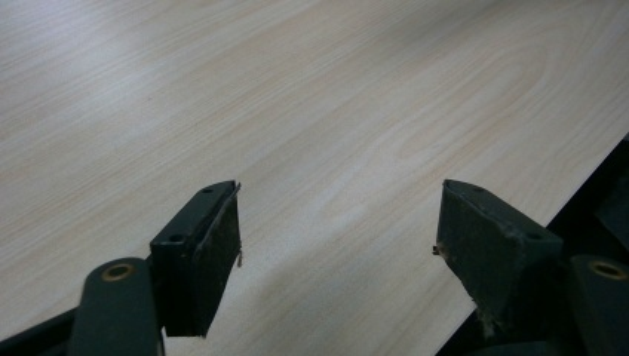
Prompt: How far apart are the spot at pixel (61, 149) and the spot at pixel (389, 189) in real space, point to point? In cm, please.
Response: 16.8 centimeters

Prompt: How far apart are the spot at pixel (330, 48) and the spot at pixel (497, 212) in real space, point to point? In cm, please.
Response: 15.9 centimeters

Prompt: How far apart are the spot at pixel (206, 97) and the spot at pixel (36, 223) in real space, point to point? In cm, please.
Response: 10.0 centimeters

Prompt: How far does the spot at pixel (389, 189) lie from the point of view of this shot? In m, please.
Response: 0.151 meters

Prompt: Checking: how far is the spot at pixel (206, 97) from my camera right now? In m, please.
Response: 0.183 meters

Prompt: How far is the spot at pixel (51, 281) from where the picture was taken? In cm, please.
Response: 13.2 centimeters

